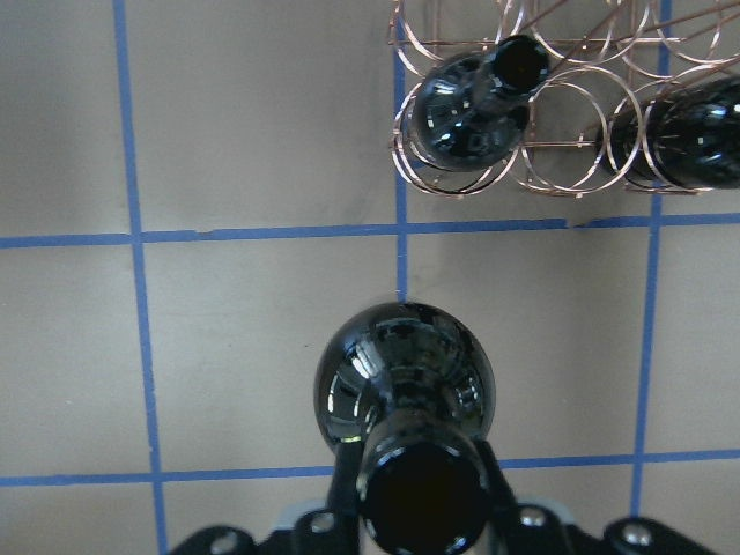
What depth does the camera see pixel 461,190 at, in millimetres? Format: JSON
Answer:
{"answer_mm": 432}
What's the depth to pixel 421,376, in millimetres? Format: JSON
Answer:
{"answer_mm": 189}
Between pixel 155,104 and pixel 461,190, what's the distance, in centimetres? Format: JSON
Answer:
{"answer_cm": 28.0}
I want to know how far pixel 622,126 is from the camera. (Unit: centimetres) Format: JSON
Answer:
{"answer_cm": 41.6}
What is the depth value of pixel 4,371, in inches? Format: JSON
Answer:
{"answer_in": 20.1}
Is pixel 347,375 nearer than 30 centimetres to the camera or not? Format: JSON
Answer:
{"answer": true}
